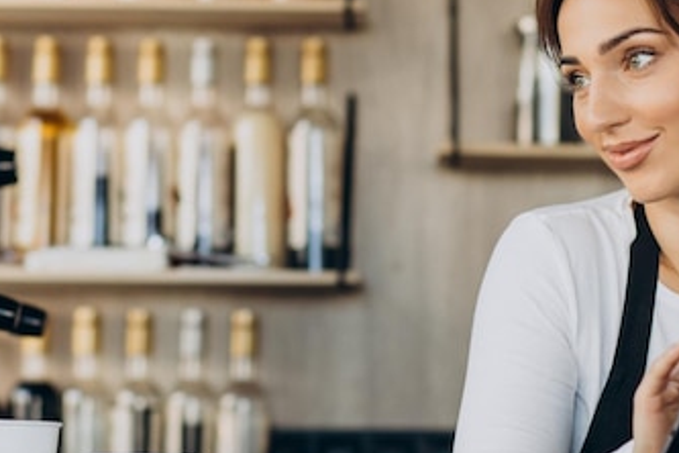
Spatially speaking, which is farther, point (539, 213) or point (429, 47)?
point (429, 47)

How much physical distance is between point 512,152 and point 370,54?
38 cm

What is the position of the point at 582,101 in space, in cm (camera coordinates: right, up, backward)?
(22, 11, -172)

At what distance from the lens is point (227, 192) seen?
145 inches

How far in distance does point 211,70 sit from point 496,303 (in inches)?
80.9

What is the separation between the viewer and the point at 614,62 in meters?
1.71

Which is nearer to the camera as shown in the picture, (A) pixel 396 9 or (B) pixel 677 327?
(B) pixel 677 327

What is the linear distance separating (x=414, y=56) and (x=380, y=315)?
0.52 m

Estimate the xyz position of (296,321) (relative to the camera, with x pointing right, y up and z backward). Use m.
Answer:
(-0.08, -0.19, -3.76)

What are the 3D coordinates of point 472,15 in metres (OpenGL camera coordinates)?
(0.26, 0.42, -3.77)

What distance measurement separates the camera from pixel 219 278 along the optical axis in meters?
3.55

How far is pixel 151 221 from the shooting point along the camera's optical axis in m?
3.63

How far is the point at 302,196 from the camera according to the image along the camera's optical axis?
3631 millimetres

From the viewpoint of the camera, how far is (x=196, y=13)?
3.67m

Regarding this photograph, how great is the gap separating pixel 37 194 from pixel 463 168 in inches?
32.9

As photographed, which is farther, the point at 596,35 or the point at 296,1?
the point at 296,1

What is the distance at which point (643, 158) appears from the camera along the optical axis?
67.0 inches

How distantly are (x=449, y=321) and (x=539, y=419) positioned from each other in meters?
2.09

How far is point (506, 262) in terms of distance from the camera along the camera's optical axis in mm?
1754

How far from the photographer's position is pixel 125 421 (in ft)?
11.8

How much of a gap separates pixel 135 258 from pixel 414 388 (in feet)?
2.03
